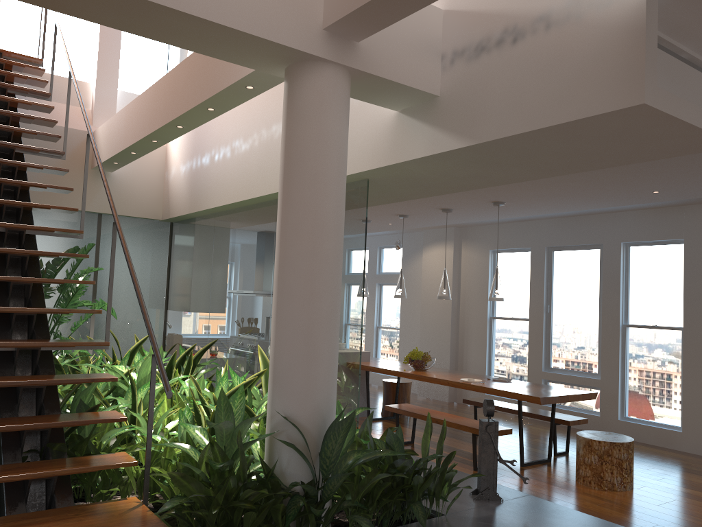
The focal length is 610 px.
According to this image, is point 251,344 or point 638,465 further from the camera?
point 638,465

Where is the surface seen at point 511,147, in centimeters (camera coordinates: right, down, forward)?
(80, -58, 304)

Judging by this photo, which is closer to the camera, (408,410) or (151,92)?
(151,92)

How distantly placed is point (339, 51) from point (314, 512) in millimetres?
2045

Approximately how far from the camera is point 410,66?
10.3ft

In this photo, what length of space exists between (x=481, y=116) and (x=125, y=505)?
2436 millimetres

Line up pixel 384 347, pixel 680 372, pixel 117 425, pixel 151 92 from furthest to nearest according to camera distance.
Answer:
pixel 384 347 > pixel 680 372 > pixel 151 92 > pixel 117 425

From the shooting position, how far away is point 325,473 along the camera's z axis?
2694mm

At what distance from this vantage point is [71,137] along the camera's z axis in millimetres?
6157

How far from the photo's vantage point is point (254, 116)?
502 centimetres

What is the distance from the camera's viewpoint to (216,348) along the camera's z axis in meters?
5.64

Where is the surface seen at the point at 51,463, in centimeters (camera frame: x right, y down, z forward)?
(-132, 88, 269)

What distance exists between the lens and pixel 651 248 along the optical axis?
23.6 ft

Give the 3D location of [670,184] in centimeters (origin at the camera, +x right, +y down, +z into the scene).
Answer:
(259, -64, 494)

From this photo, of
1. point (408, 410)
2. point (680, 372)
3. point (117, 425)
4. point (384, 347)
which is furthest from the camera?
point (384, 347)

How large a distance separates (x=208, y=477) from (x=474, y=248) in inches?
282

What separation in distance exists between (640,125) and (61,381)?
2920 millimetres

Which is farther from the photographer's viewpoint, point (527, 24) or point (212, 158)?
point (212, 158)

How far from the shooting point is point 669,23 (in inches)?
102

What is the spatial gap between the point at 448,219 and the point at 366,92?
14.4 feet

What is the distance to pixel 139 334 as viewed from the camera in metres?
6.60

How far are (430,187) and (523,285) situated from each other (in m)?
4.93

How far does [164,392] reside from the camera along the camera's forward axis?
4190 millimetres
